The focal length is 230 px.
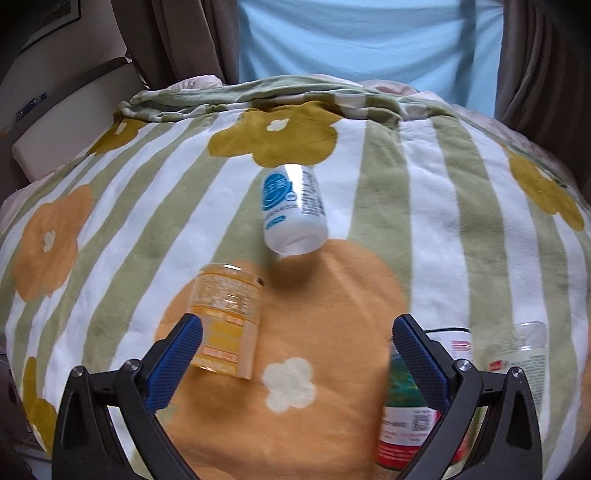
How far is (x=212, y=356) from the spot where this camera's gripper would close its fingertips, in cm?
7.2

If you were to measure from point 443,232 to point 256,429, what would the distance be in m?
0.273

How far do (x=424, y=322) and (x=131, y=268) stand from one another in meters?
0.339

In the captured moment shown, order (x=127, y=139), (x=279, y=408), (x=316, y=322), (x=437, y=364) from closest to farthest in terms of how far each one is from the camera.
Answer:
1. (x=437, y=364)
2. (x=279, y=408)
3. (x=316, y=322)
4. (x=127, y=139)

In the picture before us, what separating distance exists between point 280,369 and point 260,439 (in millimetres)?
64

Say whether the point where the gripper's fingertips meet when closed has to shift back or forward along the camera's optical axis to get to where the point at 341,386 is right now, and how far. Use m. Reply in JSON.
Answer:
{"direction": "forward", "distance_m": 0.024}

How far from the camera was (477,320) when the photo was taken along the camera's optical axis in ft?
0.535

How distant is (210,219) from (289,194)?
0.410 feet

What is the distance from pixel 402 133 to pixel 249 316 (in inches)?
15.64

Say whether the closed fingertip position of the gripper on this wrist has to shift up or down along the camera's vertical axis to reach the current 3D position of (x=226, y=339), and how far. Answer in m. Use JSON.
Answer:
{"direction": "down", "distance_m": 0.025}

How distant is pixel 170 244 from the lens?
258 mm

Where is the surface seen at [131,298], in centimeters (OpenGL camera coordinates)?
(-19.6, -5.5, -21.6)

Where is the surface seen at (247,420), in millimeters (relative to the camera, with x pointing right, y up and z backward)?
(-38, -134, -142)

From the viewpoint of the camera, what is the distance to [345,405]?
143 mm

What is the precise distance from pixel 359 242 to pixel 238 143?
280 millimetres

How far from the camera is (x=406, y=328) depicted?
0.096 metres

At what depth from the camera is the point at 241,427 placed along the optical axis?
0.453 feet

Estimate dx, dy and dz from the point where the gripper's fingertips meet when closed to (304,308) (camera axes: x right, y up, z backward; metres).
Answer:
(0.007, -0.013, -0.072)

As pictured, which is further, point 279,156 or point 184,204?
point 279,156

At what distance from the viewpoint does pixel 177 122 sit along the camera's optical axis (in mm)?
467

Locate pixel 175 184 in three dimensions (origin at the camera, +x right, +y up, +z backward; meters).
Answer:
(-0.195, 0.112, -0.322)

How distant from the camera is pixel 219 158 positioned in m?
0.345

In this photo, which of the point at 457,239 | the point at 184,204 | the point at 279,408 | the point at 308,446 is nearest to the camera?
the point at 308,446

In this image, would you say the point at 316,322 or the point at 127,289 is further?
the point at 127,289

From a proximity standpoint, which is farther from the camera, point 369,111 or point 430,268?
point 369,111

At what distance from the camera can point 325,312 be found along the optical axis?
19.6 centimetres

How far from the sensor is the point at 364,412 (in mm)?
135
